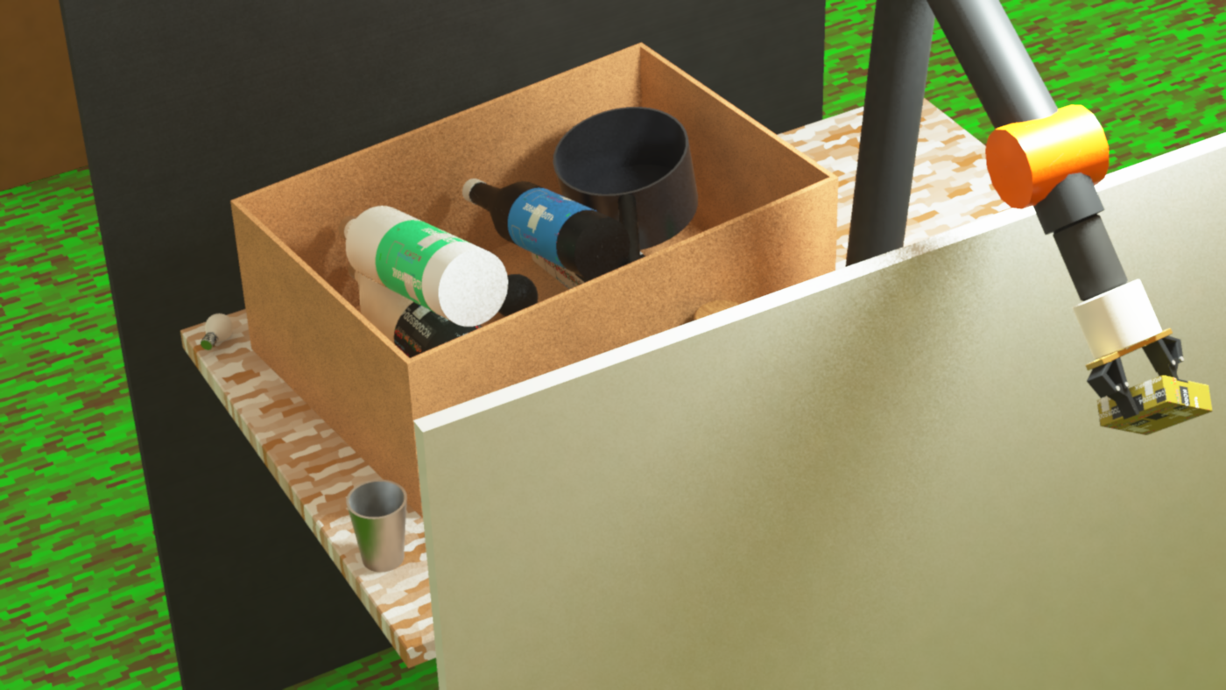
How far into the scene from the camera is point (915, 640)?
2938 millimetres

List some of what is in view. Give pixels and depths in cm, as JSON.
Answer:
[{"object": "pot", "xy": [630, 172], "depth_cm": 325.9}, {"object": "ball", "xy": [518, 294], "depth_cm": 314.4}]

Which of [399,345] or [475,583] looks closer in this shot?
[475,583]

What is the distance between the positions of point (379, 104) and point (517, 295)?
46.4cm

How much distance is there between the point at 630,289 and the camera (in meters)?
2.906

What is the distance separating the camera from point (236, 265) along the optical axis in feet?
11.452

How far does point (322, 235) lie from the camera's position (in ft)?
10.240

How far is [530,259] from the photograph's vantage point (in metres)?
3.284

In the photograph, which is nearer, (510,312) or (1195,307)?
(1195,307)

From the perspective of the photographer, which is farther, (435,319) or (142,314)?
(142,314)

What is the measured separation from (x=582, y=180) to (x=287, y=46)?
440 mm

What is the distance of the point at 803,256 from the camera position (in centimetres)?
305.7

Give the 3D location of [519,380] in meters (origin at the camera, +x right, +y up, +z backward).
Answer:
(-0.105, -0.040, -2.871)

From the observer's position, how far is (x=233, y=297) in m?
3.517

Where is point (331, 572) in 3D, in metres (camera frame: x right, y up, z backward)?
(-0.429, -0.346, -3.882)

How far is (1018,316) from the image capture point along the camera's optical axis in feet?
8.939

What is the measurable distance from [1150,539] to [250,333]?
1122 mm

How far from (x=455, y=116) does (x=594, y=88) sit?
0.686 ft
